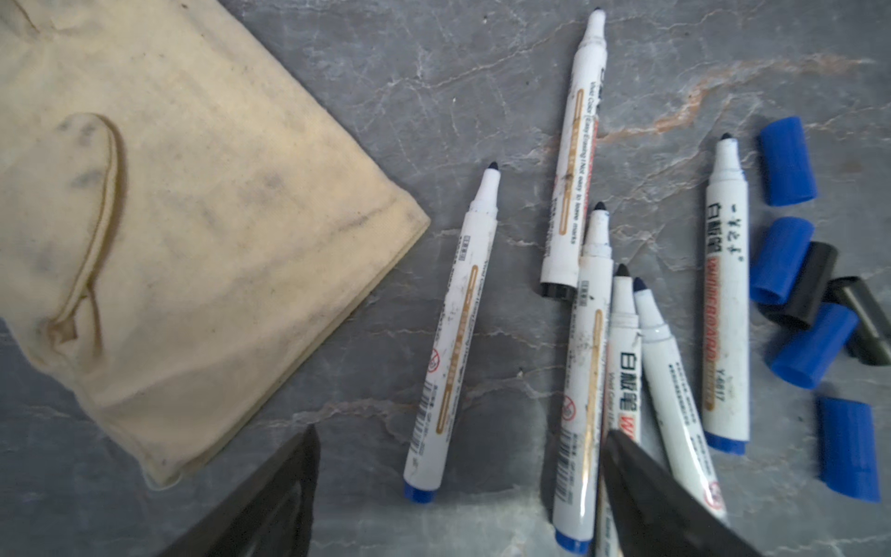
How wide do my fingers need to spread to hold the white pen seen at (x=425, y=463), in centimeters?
1.4 centimeters.
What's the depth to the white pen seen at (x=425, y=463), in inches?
4.7 inches.
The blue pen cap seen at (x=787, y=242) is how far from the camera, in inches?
5.2 inches.
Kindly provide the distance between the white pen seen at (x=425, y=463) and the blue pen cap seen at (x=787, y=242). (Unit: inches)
6.7 inches.
